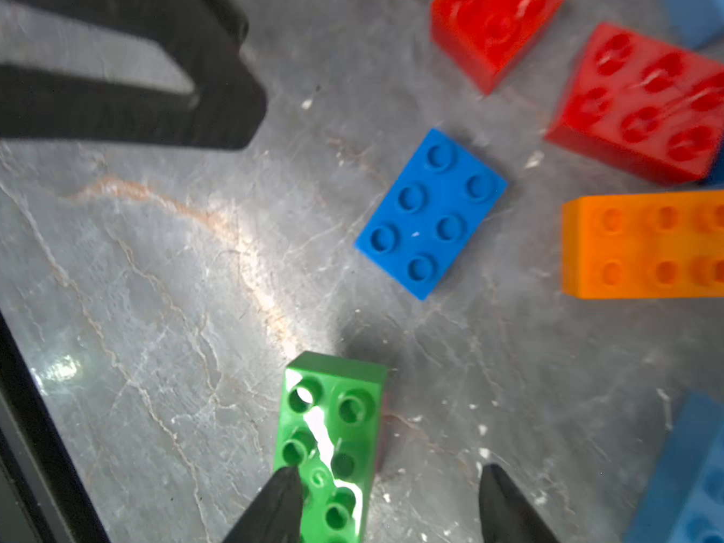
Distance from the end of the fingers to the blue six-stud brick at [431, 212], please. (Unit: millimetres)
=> Around 79 mm to the blue six-stud brick at [431, 212].
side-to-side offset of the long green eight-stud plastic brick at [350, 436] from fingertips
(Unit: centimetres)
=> 1.3 cm to the left, more or less.
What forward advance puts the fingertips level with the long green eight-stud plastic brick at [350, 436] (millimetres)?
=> About 18 mm, forward only.
